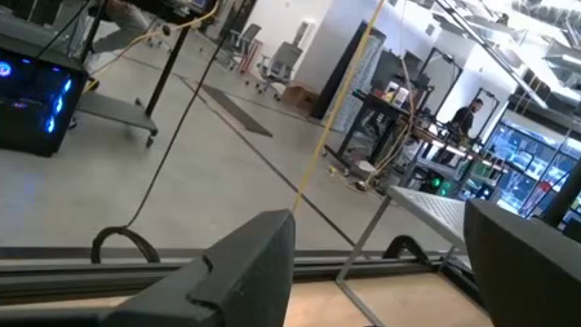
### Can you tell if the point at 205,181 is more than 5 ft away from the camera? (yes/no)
Yes

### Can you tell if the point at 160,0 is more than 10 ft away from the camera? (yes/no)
No

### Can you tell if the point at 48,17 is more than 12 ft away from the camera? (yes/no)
No

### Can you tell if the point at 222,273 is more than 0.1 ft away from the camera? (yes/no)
Yes

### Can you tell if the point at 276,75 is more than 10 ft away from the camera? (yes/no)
Yes

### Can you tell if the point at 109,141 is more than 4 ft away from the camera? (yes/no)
Yes

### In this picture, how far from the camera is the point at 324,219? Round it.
11 ft

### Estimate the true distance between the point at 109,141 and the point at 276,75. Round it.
10 ft

